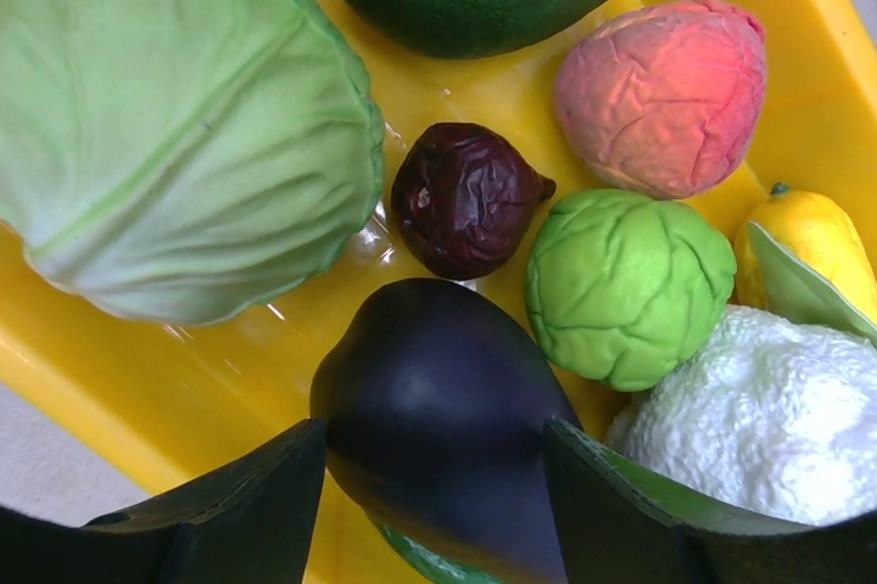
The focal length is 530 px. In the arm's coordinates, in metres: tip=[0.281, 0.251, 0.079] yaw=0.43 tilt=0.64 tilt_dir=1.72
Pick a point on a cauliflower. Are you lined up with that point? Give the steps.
Cauliflower: pixel (782, 425)
Where the gripper would land, going straight down: (433, 428)
Offset right in the image ≈ 0.092 m
Offset up in the image ≈ 0.002 m
Image right, in the arm's axes = (cos(yaw), sin(yaw)) = (cos(0.43), sin(0.43)) = (0.909, 0.417)
Image up, in the arm's axes = (-sin(yaw), cos(yaw)) = (-0.417, 0.909)
Move = offset right * image right + offset up * image up = 0.092 * (0.909, 0.417) + 0.002 * (-0.417, 0.909) = (0.083, 0.040) m
Target = tip + move = (0.281, 0.251) + (0.083, 0.040) = (0.364, 0.291) m
Distance to move = sqrt(0.083^2 + 0.040^2) = 0.092 m
Lined up (within 0.02 m)? 0.092 >= 0.02, so no
